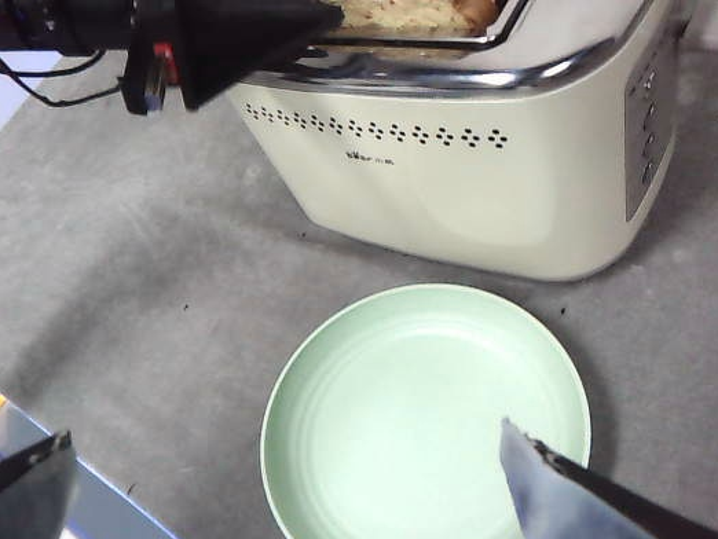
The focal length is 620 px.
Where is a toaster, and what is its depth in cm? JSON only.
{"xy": [506, 150], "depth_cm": 30.2}
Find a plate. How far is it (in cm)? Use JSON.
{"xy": [387, 488], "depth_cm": 38.5}
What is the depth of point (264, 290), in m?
0.506
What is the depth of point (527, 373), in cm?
38.3
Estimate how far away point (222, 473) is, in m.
0.440
